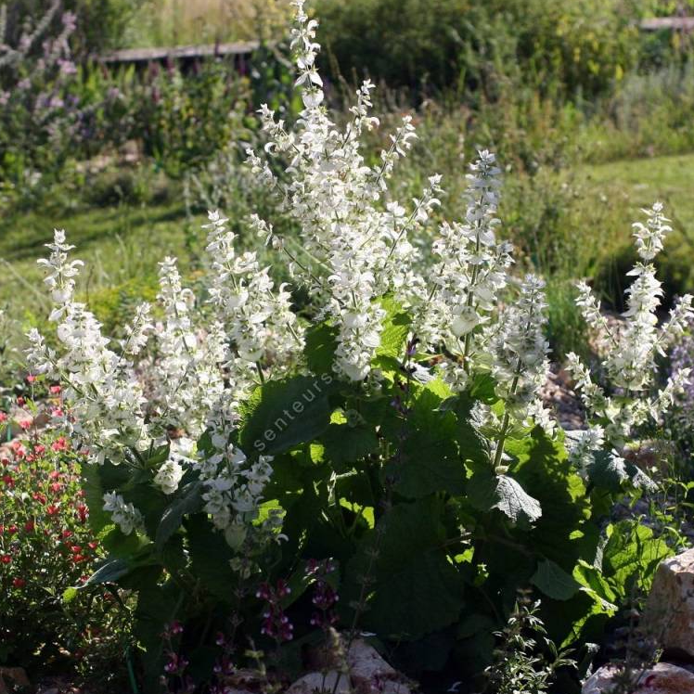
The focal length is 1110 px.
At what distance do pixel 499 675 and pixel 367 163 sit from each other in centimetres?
616

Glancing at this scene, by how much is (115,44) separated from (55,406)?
788 cm

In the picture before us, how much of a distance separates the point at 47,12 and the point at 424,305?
26.8ft

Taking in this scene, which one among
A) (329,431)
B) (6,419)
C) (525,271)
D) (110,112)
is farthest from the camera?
(110,112)

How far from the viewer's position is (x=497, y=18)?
10.7 m

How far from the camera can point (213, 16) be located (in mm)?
14569

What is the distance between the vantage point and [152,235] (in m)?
8.13

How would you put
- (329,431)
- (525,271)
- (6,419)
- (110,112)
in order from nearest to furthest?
(329,431), (6,419), (525,271), (110,112)

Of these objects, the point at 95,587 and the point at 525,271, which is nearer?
the point at 95,587

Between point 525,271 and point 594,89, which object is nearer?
point 525,271

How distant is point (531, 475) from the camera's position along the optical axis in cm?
316

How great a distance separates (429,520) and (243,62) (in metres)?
7.95

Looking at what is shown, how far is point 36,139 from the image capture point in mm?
9419

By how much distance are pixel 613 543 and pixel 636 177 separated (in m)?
6.11

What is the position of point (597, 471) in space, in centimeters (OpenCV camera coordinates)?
(71, 35, 315)

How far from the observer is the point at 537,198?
23.5ft

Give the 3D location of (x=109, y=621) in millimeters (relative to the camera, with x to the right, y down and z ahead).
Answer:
(-763, 879, 3572)

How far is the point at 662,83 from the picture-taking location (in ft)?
34.8

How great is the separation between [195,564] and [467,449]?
81cm

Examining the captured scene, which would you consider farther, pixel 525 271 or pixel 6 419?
pixel 525 271

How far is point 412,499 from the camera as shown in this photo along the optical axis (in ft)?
10.7

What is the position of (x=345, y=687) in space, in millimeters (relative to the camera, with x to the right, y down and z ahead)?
(-4, 892, 2917)

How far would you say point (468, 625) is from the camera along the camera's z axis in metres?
3.13
